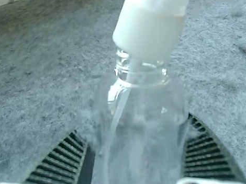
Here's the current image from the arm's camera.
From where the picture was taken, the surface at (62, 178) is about 0.092 meters away.
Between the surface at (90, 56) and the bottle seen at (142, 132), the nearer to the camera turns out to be the bottle seen at (142, 132).
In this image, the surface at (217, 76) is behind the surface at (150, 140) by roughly 0.197 meters.
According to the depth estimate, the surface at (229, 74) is 0.309 meters from the camera.
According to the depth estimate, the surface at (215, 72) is 0.311 meters from the camera.
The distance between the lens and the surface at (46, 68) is 0.308 meters.
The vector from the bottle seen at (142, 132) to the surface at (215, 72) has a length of 0.235 meters.
